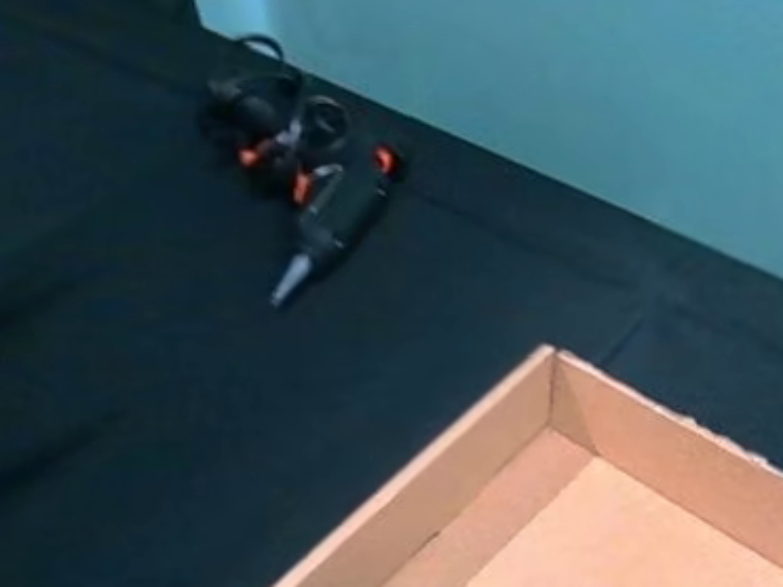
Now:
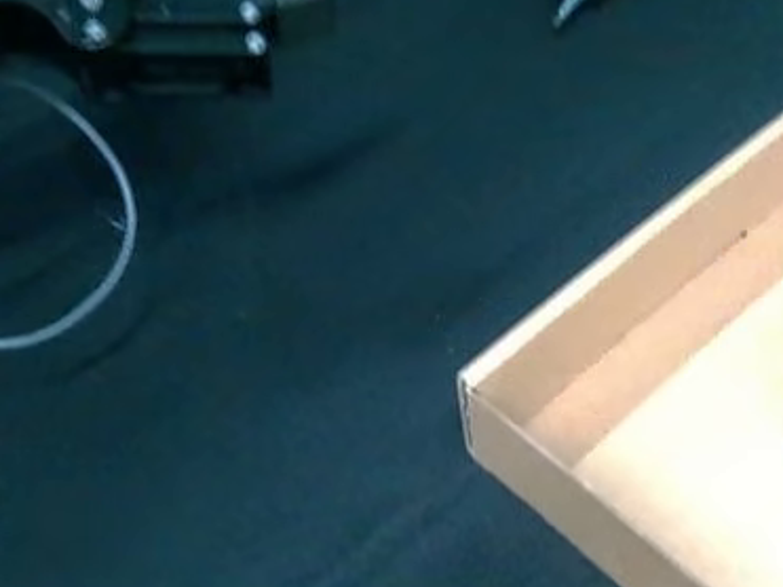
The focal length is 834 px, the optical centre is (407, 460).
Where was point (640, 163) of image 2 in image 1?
[345, 452]
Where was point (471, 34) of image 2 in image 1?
[197, 312]
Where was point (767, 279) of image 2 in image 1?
[455, 584]
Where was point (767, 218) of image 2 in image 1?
[460, 513]
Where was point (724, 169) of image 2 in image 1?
[384, 495]
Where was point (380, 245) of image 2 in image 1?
[74, 559]
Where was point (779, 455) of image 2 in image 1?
out of view
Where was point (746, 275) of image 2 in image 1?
[434, 580]
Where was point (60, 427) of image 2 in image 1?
out of view
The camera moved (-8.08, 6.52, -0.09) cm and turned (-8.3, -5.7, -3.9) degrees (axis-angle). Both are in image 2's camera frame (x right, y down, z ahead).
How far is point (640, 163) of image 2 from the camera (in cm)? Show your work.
Same point in image 1: (345, 452)
Lens distortion: small
Corrected for the turn = (345, 452) rotated by (8.3, 5.7, 3.9) degrees = (433, 329)
Shift in x = 433 - 640 = -207 px
Pixels from centre = 433 - 407 = 26 px
Depth = (focal length * move right - pixels from centre * move ahead) / shift = (834 * (-8.08) - 26 * (-0.09)) / (-207) = (-6738.72 - (-2.34)) / (-207) = -6736.38 / (-207) = 32.5 cm
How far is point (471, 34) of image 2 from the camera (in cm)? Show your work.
Same point in image 1: (197, 312)
Lens distortion: small
Corrected for the turn = (197, 312) rotated by (8.3, 5.7, 3.9) degrees = (292, 176)
Shift in x = 292 - 471 = -179 px
Pixels from centre = 292 - 407 = -115 px
Depth = (focal length * move right - pixels from centre * move ahead) / shift = (834 * (-8.08) - (-115) * (-0.09)) / (-179) = (-6738.72 - 10.35) / (-179) = -6749.07 / (-179) = 37.7 cm
